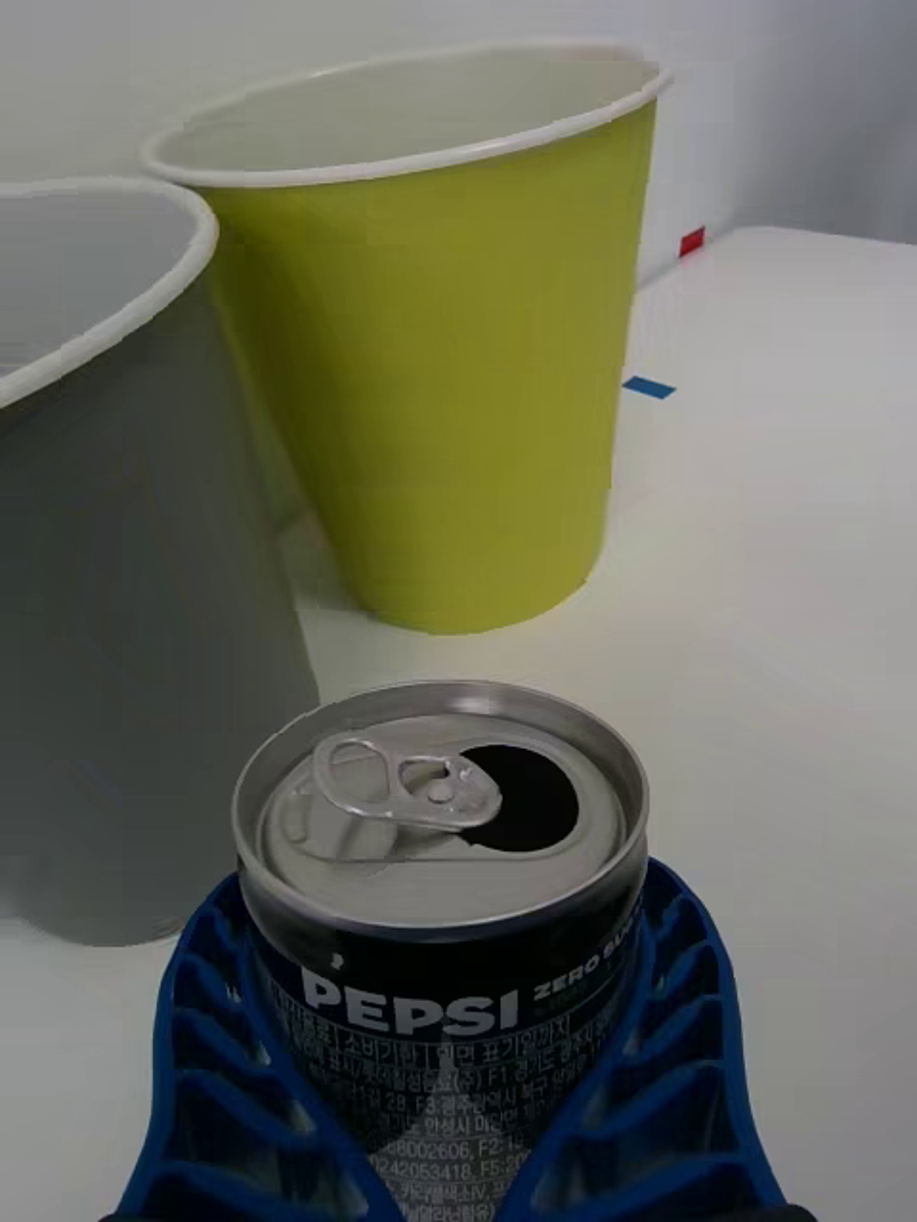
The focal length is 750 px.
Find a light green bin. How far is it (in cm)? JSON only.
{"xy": [449, 365], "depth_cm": 28.4}
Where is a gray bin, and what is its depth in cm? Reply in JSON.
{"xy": [115, 575], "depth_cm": 19.0}
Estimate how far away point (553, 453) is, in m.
0.334
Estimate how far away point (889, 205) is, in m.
0.946
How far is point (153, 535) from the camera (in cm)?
19.5
